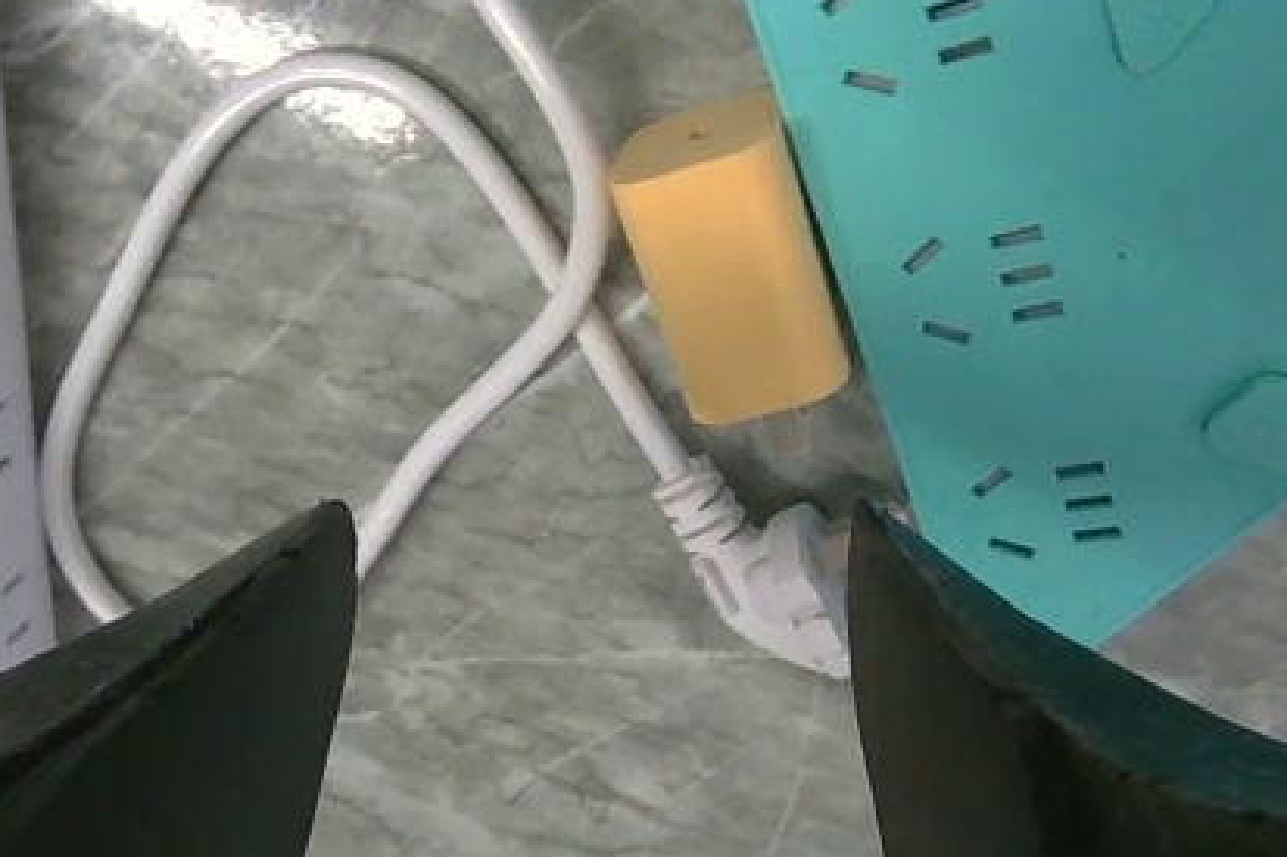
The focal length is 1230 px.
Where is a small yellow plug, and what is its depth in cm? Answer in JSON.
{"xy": [708, 197], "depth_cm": 17.9}
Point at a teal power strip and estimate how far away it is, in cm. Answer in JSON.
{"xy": [1191, 166], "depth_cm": 17.1}
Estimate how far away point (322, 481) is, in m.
0.259
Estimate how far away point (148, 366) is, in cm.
25.3
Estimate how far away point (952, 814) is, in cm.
9.7
